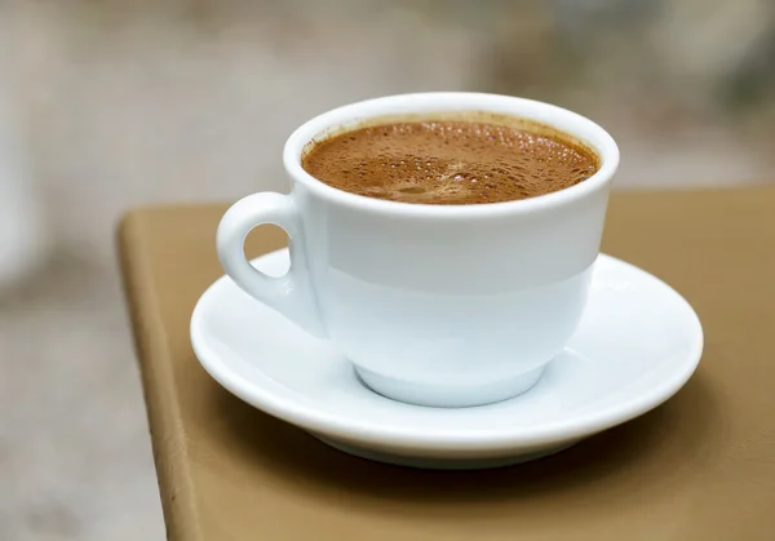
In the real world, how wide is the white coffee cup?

roughly 7.3 cm

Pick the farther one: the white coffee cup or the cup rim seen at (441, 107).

the cup rim

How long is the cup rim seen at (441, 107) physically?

roughly 8.7 cm

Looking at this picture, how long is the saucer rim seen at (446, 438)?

roughly 10.4 cm

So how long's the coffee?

roughly 7.6 cm

